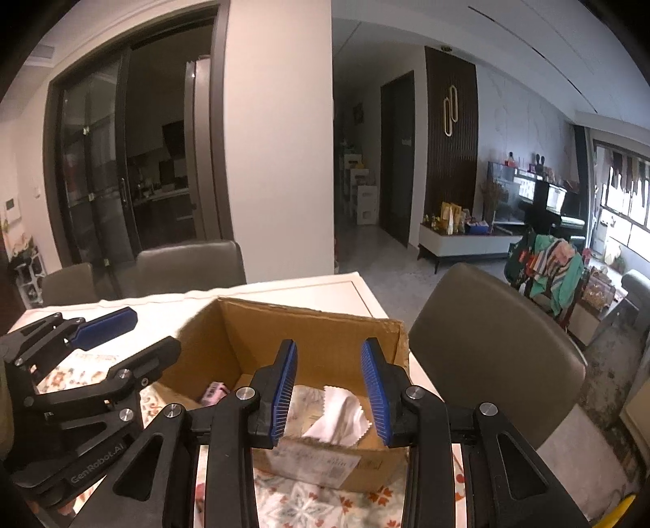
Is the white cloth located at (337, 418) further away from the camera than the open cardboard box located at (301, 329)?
No.
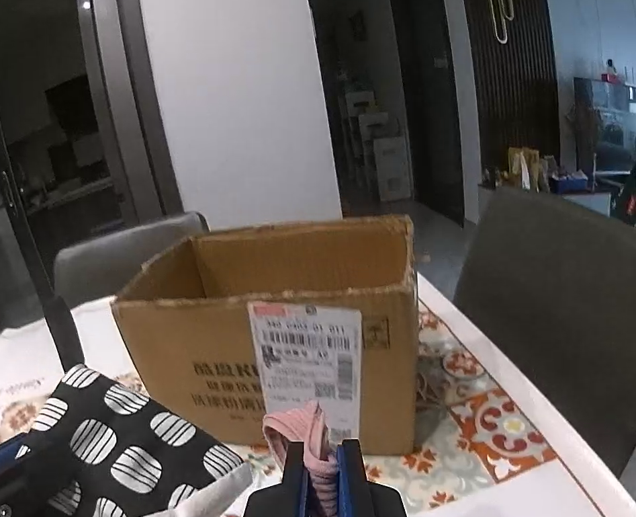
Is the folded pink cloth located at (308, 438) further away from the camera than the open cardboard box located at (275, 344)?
No.
